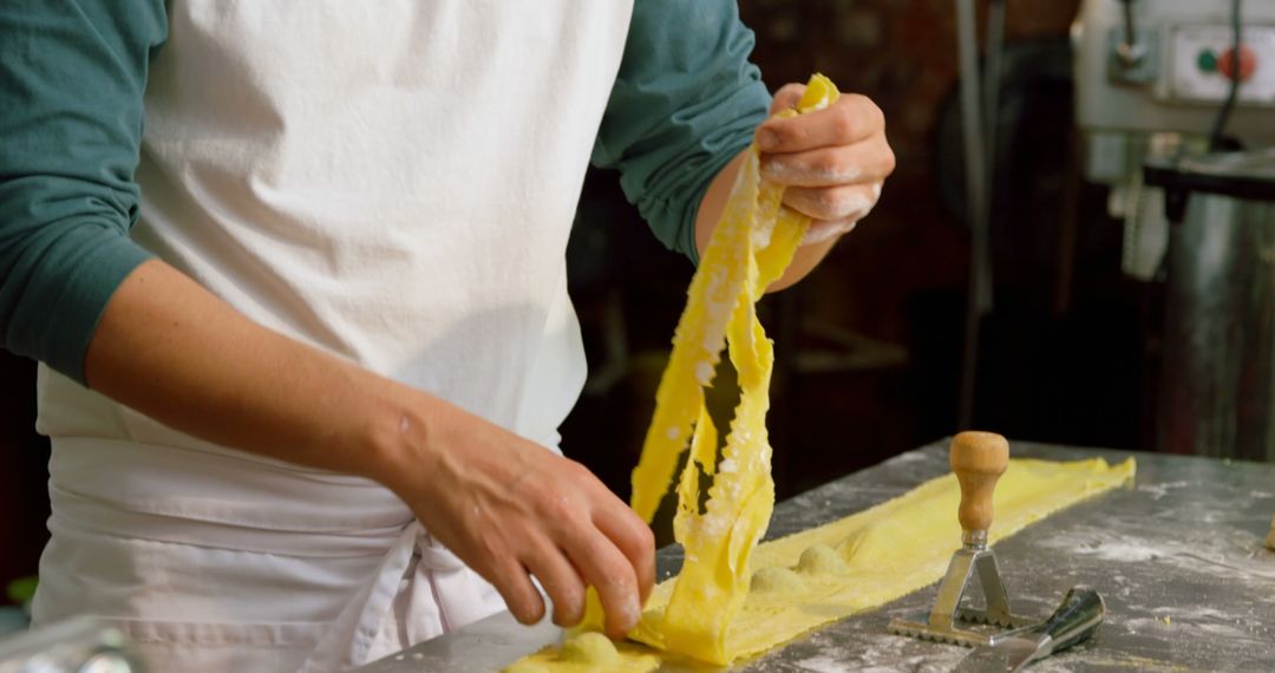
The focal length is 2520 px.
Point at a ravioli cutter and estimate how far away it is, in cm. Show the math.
Location: (973, 555)
Edge pixels: (960, 644), (983, 432)
Span in the image = sqrt((983 - 960)^2 + (644 - 432)^2) = 213 px
Actual span ≈ 11.0 cm
Depth = focal length * actual span / span in the image = 2520 * 11.0 / 213 = 130.1 cm
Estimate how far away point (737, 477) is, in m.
1.29
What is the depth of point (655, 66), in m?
1.51
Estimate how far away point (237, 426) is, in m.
1.20
